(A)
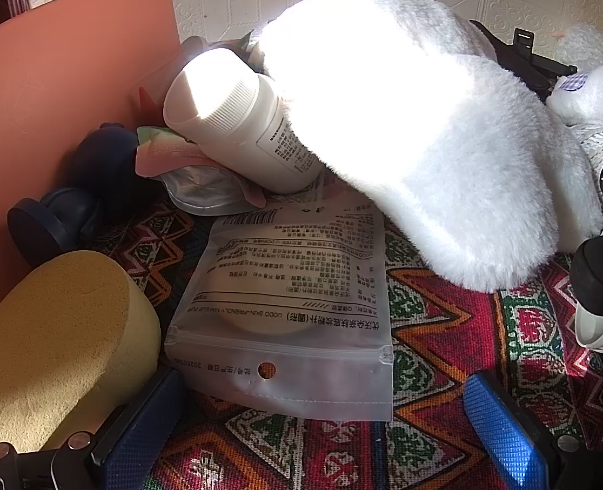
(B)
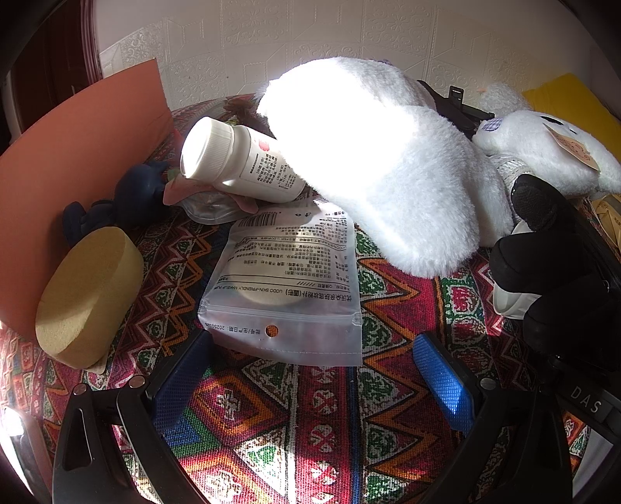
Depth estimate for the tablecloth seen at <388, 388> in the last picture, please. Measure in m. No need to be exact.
0.09
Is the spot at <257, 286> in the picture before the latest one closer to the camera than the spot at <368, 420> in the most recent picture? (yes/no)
no
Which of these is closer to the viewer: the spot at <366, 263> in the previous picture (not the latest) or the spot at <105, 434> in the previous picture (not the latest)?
spot at <105, 434> in the previous picture (not the latest)
